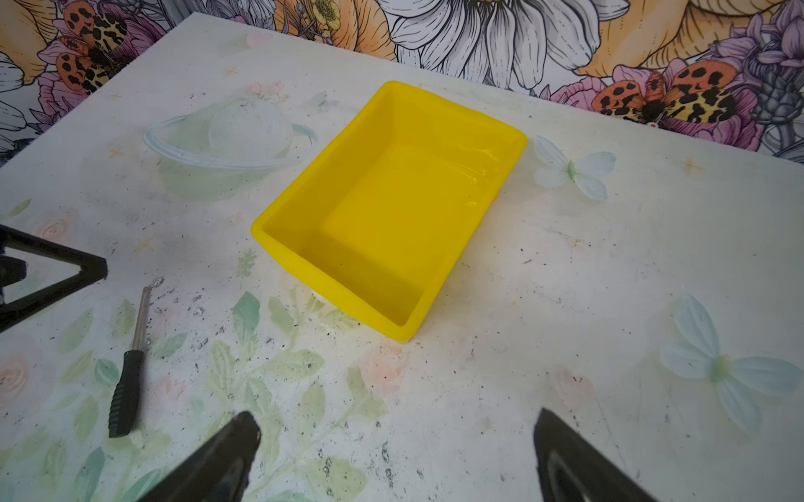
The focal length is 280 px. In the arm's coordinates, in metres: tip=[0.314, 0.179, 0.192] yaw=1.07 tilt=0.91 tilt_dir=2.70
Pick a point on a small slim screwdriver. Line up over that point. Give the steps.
Small slim screwdriver: at (130, 365)
Spot straight below the gripper: (406, 411)
Offset right in the picture: about -0.277 m
Offset up in the picture: about 0.040 m
Picture right, in the arm's axes = (cos(yaw), sin(yaw)) = (cos(1.07), sin(1.07)) = (0.480, 0.877)
Picture up, in the arm's axes = (-sin(yaw), cos(yaw)) = (-0.877, 0.480)
Move = offset right * picture right + offset up * picture up = -0.277 * (0.480, 0.877) + 0.040 * (-0.877, 0.480) = (-0.168, -0.224) m
Target = tip + move = (0.314, 0.179) + (-0.168, -0.224) = (0.146, -0.045) m
Length of the move = sqrt((-0.168)^2 + (-0.224)^2) = 0.280 m
Lined up before moving (within 0.02 m)? 0.280 >= 0.02, so no
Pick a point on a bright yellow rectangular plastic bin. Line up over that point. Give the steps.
Bright yellow rectangular plastic bin: at (356, 278)
Spot straight below the gripper: (406, 411)
Offset right in the picture: about -0.052 m
Offset up in the picture: about 0.122 m
Picture right, in the arm's axes = (cos(yaw), sin(yaw)) = (cos(1.07), sin(1.07)) = (0.480, 0.877)
Picture up, in the arm's axes = (-sin(yaw), cos(yaw)) = (-0.877, 0.480)
Move = offset right * picture right + offset up * picture up = -0.052 * (0.480, 0.877) + 0.122 * (-0.877, 0.480) = (-0.132, 0.013) m
Target = tip + move = (0.314, 0.179) + (-0.132, 0.013) = (0.182, 0.192) m
Length of the move = sqrt((-0.132)^2 + 0.013^2) = 0.133 m
Lined up before moving (within 0.02 m)? 0.133 >= 0.02, so no
